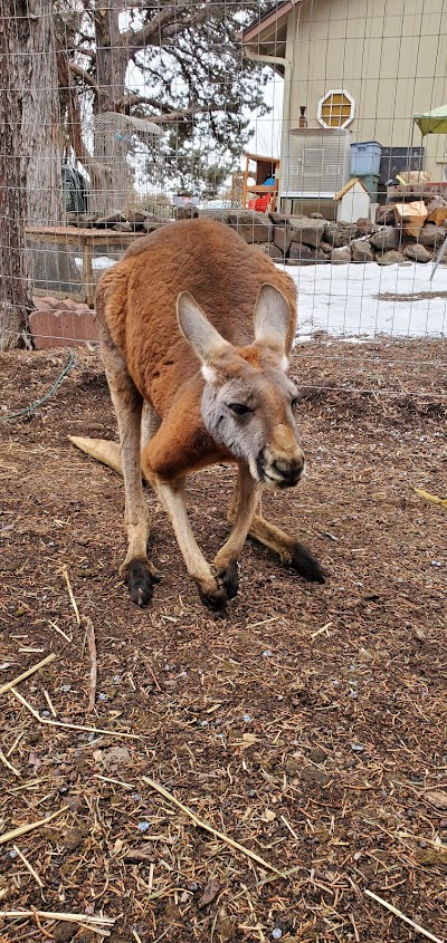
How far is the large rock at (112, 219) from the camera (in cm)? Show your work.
Edges: (96, 227), (125, 215)
Actual size ~ 32.6 cm
Size in pixels = sqrt((125 - 96)**2 + (227 - 215)**2) = 31 px
Focal length ~ 720 px
Depth = focal length * actual size / size in pixels = 720 * 32.6 / 31 = 757.2 cm
